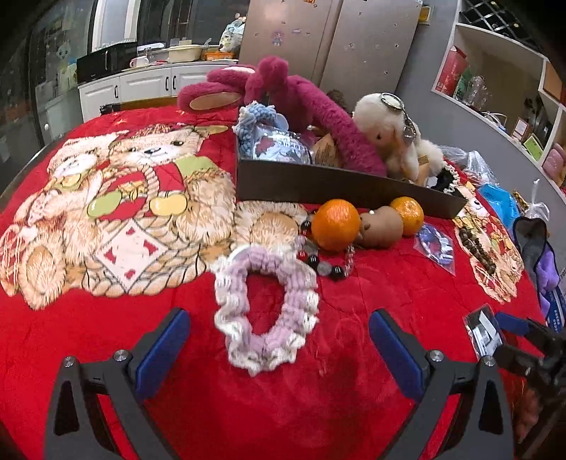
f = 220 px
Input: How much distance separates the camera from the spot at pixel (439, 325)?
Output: 0.134 m
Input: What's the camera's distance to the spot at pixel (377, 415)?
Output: 0.088 m
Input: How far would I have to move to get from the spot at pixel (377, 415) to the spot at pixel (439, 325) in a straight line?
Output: 0.094 m
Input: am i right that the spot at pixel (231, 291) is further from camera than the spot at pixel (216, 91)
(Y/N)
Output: N
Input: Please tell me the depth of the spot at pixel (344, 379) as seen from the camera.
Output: 0.102 m
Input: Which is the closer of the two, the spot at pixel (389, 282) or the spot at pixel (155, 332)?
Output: the spot at pixel (155, 332)
